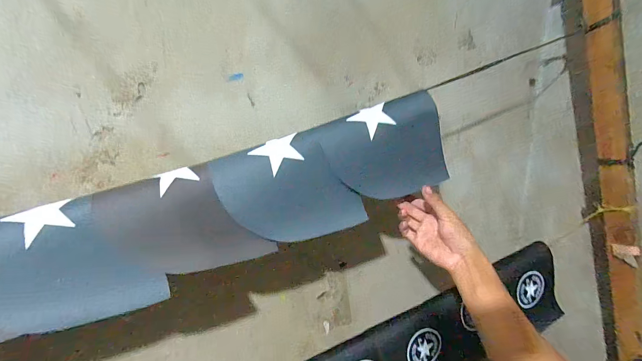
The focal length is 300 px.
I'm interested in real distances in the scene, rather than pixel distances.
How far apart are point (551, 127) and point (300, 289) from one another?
2.554ft

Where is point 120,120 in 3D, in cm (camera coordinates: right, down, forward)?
(-32.5, -9.6, 47.9)

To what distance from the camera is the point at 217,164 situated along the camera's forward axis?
1.324ft

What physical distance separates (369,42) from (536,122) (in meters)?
0.54

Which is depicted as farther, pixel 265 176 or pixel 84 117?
pixel 84 117

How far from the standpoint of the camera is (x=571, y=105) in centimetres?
74.2

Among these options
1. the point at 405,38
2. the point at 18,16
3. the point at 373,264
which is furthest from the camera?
the point at 373,264

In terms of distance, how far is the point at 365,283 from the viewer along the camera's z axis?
2.509 ft

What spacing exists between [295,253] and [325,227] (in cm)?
28.3

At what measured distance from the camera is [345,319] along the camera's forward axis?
77.5 centimetres

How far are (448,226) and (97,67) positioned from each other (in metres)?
0.58

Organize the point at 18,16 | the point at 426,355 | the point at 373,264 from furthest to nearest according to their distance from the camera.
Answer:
1. the point at 373,264
2. the point at 426,355
3. the point at 18,16

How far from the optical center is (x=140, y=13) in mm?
441

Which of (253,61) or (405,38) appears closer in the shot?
(253,61)

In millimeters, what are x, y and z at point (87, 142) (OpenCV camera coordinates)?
(-375, -60, 475)

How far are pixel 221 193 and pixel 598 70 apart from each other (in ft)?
2.60

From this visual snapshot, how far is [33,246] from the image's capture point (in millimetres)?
346

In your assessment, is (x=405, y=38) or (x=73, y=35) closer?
(x=73, y=35)

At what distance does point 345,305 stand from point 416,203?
1.268ft

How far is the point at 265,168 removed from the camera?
0.42 metres

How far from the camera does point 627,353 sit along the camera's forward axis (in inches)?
28.17

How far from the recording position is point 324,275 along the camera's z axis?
0.73m

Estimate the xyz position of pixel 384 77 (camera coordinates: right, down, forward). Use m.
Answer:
(0.134, -0.218, 0.625)
